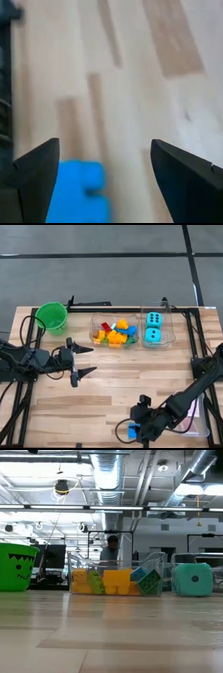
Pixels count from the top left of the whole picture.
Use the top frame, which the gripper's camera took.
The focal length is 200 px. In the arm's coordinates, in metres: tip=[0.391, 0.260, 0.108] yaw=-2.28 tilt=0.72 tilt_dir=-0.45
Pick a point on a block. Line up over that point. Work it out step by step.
Block: pixel (77, 192)
Spot straight below the gripper: (120, 164)
Gap right in the picture ≈ -0.038 m
Gap up in the picture ≈ -0.027 m
Picture right, in the arm's axes = (cos(yaw), sin(yaw)) = (cos(-2.28), sin(-2.28)) = (-0.651, -0.759)
Picture up, in the arm's axes = (-sin(yaw), cos(yaw)) = (0.759, -0.651)
Move = gap right × picture right + gap up × picture up = -0.038 × (-0.651, -0.759) + (-0.027) × (0.759, -0.651) = (0.004, 0.046) m
Target = tip + move = (0.391, 0.260) + (0.004, 0.046) = (0.395, 0.306) m
Distance to move = √(0.004² + 0.046²) = 0.046 m
Lined up to begin with (within 0.02 m)? 0.046 ≥ 0.02, so no
